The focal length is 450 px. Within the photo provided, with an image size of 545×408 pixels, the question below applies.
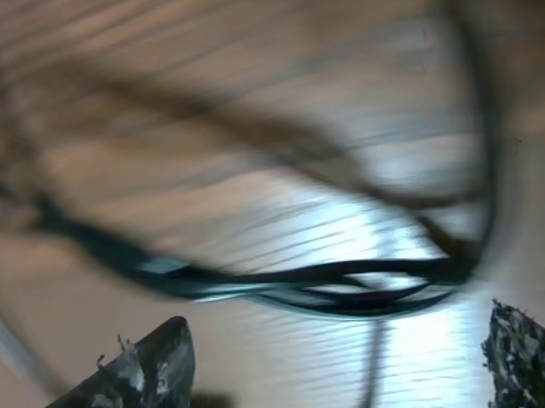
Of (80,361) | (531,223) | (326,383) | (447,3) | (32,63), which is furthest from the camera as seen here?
(80,361)

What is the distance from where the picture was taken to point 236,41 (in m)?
0.15

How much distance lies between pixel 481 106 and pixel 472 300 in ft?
0.25

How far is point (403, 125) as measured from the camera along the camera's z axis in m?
0.14

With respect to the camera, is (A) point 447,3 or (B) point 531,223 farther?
(B) point 531,223

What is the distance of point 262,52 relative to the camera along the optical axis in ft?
0.48

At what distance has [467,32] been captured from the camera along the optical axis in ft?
0.41

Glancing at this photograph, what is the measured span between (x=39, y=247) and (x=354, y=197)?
0.14 meters

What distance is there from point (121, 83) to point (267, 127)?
2.15 inches

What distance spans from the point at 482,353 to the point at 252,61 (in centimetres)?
14.5

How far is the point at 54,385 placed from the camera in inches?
10.22

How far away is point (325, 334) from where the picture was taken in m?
0.19

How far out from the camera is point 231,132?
0.530 ft

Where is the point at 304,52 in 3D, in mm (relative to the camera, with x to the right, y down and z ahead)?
(11, -48, 142)

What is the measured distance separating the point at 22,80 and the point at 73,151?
30 mm

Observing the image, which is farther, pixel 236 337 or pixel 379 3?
pixel 236 337

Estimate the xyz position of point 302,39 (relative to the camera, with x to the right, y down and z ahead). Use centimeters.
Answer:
(1.0, -5.2, 14.0)

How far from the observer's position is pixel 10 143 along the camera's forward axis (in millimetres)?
191

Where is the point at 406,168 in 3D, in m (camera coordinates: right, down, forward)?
(0.046, -0.012, 0.149)

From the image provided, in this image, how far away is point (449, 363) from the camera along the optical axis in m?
0.18

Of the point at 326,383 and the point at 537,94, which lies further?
the point at 326,383

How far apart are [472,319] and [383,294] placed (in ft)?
0.12

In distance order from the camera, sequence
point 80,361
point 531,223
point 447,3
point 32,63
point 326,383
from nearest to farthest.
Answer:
point 447,3
point 531,223
point 32,63
point 326,383
point 80,361
